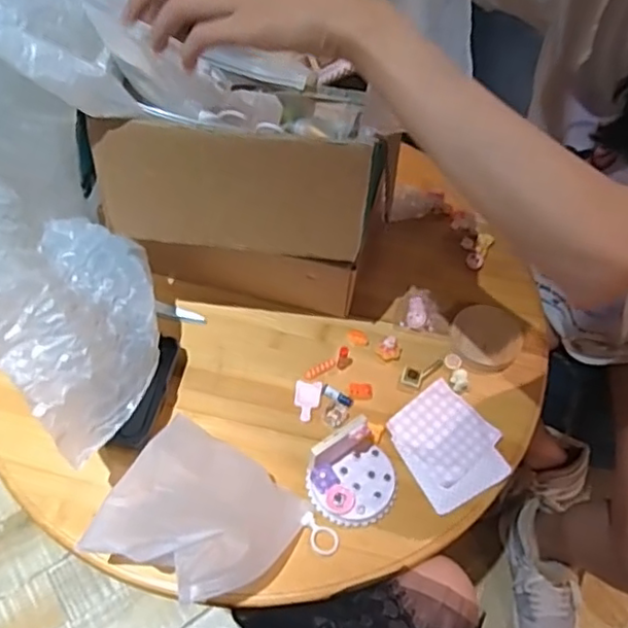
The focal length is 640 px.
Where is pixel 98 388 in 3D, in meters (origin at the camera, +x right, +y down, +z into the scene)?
(-0.167, 0.058, 0.493)

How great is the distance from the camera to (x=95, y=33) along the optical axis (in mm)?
491

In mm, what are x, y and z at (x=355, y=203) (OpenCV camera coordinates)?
(32, -85, 492)

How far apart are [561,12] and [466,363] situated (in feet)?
1.224

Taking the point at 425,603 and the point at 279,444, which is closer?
the point at 425,603

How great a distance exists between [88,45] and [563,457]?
2.751 ft

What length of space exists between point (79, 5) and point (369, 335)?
37.5cm

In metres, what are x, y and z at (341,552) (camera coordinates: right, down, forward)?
(0.023, 0.197, 0.527)

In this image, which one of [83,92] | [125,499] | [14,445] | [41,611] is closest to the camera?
[83,92]

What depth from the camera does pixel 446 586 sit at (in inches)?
20.45

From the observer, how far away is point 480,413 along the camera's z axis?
1.968 feet

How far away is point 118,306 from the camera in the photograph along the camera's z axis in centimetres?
54.2

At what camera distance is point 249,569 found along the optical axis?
480 millimetres

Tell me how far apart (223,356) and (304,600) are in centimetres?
23.5

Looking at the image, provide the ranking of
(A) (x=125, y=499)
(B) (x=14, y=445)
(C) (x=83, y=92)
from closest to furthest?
(C) (x=83, y=92), (A) (x=125, y=499), (B) (x=14, y=445)

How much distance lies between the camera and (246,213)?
525mm

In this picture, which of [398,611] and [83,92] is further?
[398,611]

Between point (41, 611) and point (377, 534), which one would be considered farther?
point (41, 611)

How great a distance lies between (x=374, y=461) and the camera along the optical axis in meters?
0.555

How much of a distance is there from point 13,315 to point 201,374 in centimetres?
19.3

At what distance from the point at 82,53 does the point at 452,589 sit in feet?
1.670

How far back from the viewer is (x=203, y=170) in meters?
0.498

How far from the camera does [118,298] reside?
0.544 meters
